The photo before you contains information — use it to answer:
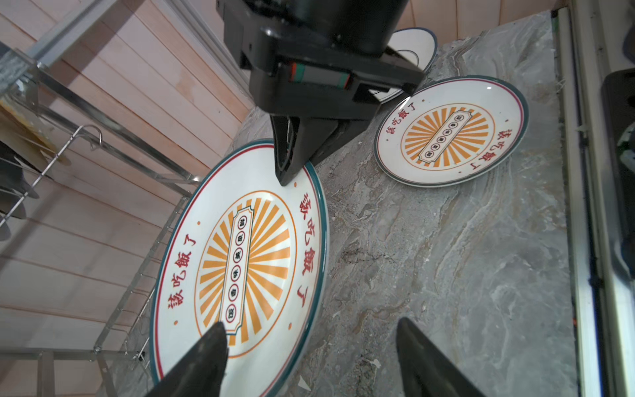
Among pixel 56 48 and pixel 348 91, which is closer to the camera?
pixel 348 91

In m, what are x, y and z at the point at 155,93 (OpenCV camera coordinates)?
(-0.398, -0.266, 0.571)

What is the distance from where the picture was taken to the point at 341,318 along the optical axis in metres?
0.28

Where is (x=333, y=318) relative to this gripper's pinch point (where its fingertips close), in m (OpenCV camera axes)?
(0.029, 0.085, 0.189)

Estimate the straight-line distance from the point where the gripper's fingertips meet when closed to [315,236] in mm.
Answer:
54

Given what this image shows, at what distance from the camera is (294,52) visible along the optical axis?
0.09m

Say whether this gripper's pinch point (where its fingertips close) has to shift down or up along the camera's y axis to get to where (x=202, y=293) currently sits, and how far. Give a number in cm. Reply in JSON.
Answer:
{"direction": "down", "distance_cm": 2.5}

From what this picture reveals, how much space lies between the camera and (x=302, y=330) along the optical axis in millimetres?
121

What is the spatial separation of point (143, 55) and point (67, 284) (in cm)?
51.5

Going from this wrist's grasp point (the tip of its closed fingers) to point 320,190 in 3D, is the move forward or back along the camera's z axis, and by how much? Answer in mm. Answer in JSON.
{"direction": "forward", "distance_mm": 45}

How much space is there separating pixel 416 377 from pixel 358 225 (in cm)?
25.0

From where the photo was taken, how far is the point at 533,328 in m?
0.19

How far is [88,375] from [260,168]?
65.9cm

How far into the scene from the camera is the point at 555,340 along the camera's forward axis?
18.1cm

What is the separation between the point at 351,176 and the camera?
0.37 meters

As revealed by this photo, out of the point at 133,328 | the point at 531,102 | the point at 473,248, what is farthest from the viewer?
the point at 133,328

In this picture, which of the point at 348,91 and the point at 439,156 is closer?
the point at 348,91

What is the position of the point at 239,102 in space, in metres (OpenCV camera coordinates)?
(-0.240, -0.321, 0.747)

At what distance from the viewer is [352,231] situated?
1.067ft

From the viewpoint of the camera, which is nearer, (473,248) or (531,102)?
(473,248)

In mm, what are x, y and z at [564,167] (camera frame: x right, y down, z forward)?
(261, -35, 229)

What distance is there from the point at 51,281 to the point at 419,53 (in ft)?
2.74

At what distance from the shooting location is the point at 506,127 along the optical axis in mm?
267

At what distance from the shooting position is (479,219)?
0.25 metres

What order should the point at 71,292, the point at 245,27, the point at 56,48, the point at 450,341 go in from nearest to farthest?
the point at 245,27 → the point at 450,341 → the point at 56,48 → the point at 71,292

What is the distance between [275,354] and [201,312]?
0.317 ft

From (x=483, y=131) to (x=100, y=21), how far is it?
0.76 m
